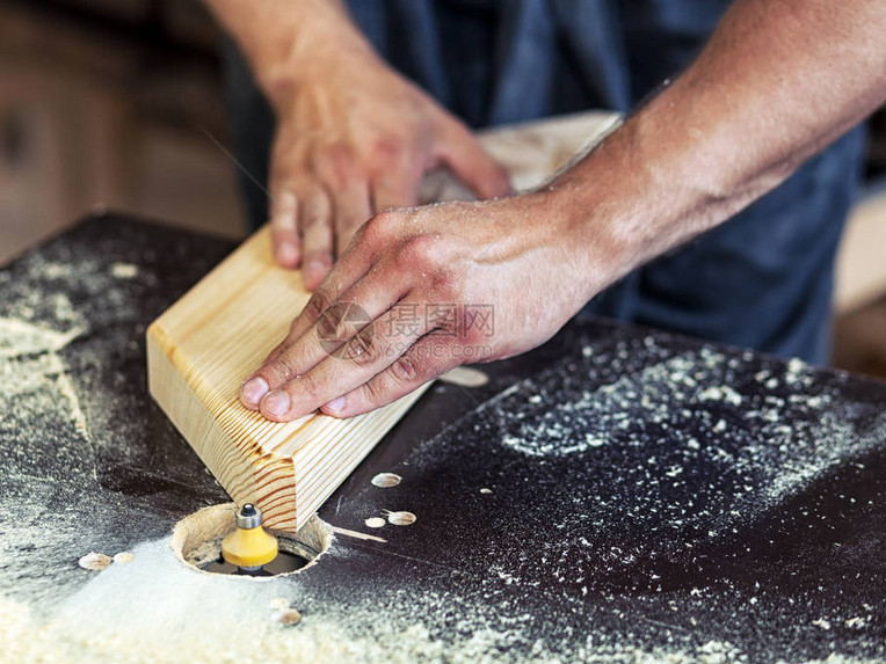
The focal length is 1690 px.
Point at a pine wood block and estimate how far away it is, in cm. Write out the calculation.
Location: (264, 320)
Edges: (191, 445), (602, 111)
Span in the image = √((602 - 191)² + (445 - 111)²) = 530 px
Actual span ≈ 30.4 cm
Distance from the camera = focal length × actual span / span in the image = 1690 × 30.4 / 530 = 96.9 cm
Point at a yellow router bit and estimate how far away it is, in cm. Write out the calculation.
Location: (249, 542)
Edges: (248, 503), (251, 573)
Span in the image = √((251 - 248)² + (573 - 503)²) = 70 px
Actual span ≈ 3.6 cm
Distance from the camera = focal length × actual span / span in the image = 1690 × 3.6 / 70 = 86.9 cm
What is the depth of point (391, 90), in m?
1.167
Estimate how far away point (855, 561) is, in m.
0.872
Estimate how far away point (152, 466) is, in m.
0.932
